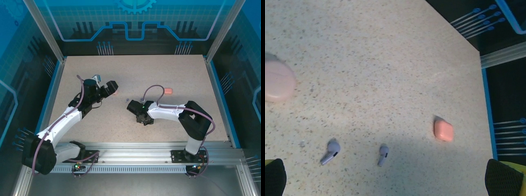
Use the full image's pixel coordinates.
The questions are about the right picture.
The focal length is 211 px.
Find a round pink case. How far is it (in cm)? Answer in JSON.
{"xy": [271, 80], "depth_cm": 22.6}
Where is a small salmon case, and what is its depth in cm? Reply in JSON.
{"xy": [443, 130], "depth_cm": 45.7}
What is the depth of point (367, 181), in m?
0.312
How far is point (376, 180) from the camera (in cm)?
32.4
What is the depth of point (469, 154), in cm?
56.5
